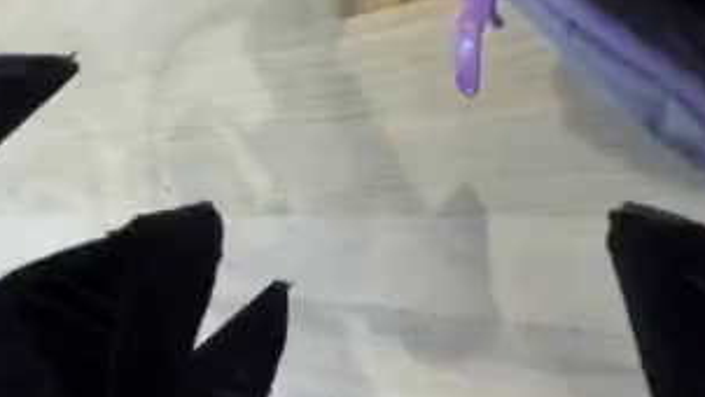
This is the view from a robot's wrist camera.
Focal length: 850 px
The range from the camera to pixel column 281, row 164 is 44 cm.
Seen from the camera, pixel column 360, row 374 lies at a depth of 45 cm.
Comparing pixel column 475, row 24 with pixel column 337, row 120, the object at greater depth is pixel column 337, row 120.
Looking at pixel column 468, row 36 and pixel column 47, row 8, the one further back is pixel column 47, row 8.
